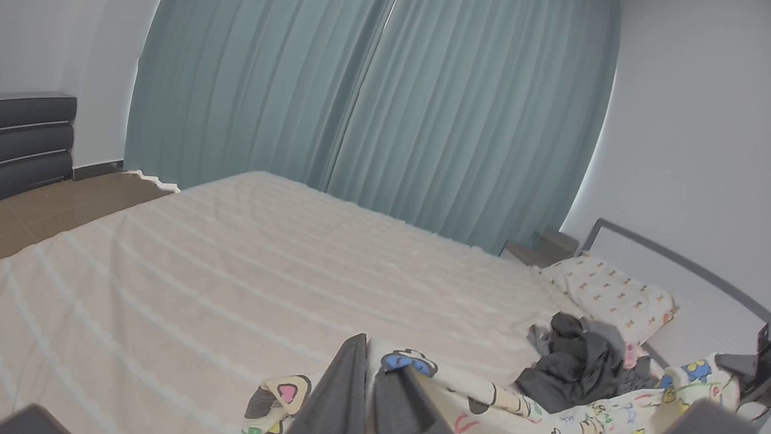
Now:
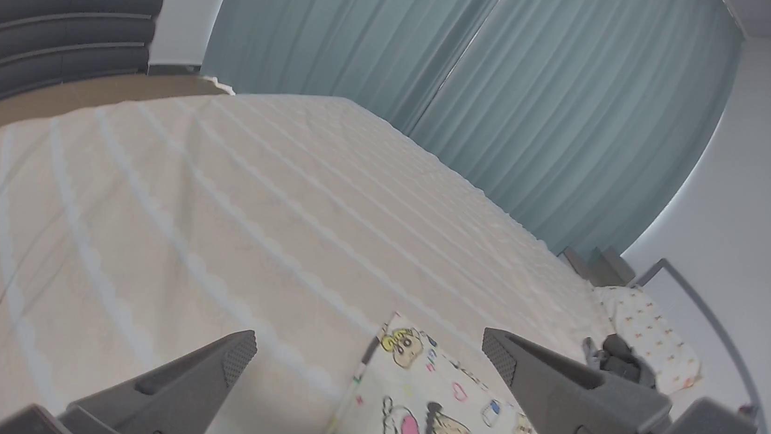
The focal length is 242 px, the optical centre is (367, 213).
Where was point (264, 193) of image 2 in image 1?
[177, 296]
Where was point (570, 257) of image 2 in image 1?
[512, 249]
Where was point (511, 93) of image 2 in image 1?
[409, 123]
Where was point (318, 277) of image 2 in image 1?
[226, 356]
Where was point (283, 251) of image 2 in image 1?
[196, 341]
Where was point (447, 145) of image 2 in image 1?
[365, 187]
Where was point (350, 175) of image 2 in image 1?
[256, 255]
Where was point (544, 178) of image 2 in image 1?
[462, 188]
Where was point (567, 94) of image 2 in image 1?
[460, 108]
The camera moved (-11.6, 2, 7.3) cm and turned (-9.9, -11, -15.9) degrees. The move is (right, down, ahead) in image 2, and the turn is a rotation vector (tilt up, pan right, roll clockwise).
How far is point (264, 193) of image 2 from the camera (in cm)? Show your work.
In image 1: (177, 296)
Lens distortion: too large to triangulate
Depth ≈ 30.0 cm
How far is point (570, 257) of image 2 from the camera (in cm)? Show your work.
In image 1: (512, 249)
Lens distortion: too large to triangulate
Depth ≈ 129.2 cm
